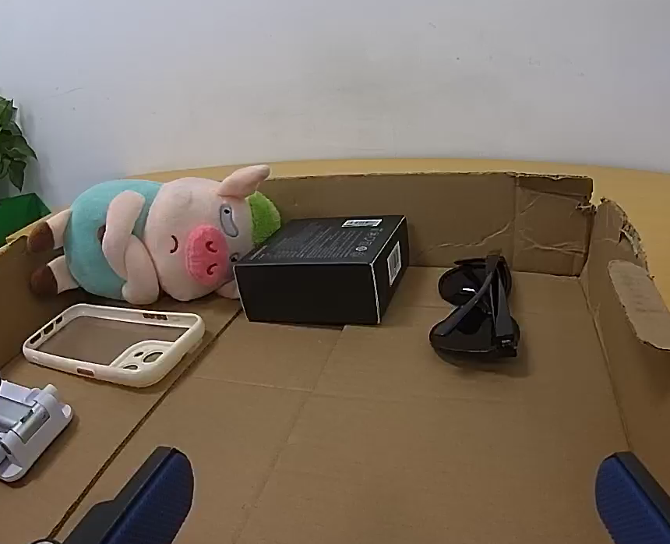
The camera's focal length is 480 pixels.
Prompt: Please tell me whether the spot at pixel [432, 275] or the spot at pixel [93, 543] is farther from the camera.
Response: Of the spot at pixel [432, 275] and the spot at pixel [93, 543], the camera is farther from the spot at pixel [432, 275].

Prompt: Please tell me whether the spot at pixel [121, 118] or the spot at pixel [108, 238] is farther from the camera.
Response: Of the spot at pixel [121, 118] and the spot at pixel [108, 238], the camera is farther from the spot at pixel [121, 118].

Prompt: Please tell me whether the spot at pixel [192, 309] or the spot at pixel [612, 51] is farther from the camera.
Response: Of the spot at pixel [192, 309] and the spot at pixel [612, 51], the camera is farther from the spot at pixel [612, 51].

Prompt: How far away does the spot at pixel [227, 418] sit from the point where this was shot?
Response: The depth of the spot at pixel [227, 418] is 243 mm.

Prompt: How far is the spot at pixel [227, 418] to the spot at pixel [432, 275]?
Response: The Euclidean distance from the spot at pixel [227, 418] to the spot at pixel [432, 275] measures 206 mm.

